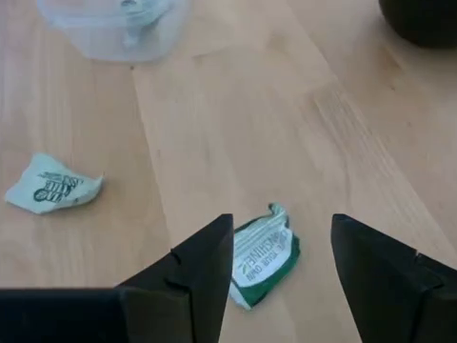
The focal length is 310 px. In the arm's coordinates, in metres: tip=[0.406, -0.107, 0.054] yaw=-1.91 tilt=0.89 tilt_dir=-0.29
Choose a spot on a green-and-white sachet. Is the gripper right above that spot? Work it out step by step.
Green-and-white sachet: pixel (265, 259)
Where the gripper would land: (278, 264)
Gap right in the image: about -0.006 m
Gap up in the image: about 0.003 m
Image right, in the arm's axes = (cos(yaw), sin(yaw)) = (cos(-1.91), sin(-1.91)) = (-0.333, -0.943)
Image up, in the arm's axes = (-sin(yaw), cos(yaw)) = (0.943, -0.333)
Move = gap right * image right + gap up * image up = -0.006 * (-0.333, -0.943) + 0.003 * (0.943, -0.333) = (0.005, 0.005) m
Goal = tip + move = (0.406, -0.107) + (0.005, 0.005) = (0.411, -0.102) m
Length of the move = sqrt(0.005^2 + 0.005^2) = 0.007 m
Lined up (within 0.02 m)? 0.007 < 0.02, so yes
